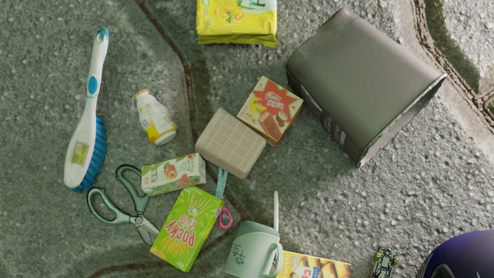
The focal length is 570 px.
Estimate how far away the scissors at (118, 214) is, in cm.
113.4
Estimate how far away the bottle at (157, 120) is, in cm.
112.1
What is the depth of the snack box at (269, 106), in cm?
109.7
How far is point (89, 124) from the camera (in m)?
1.077
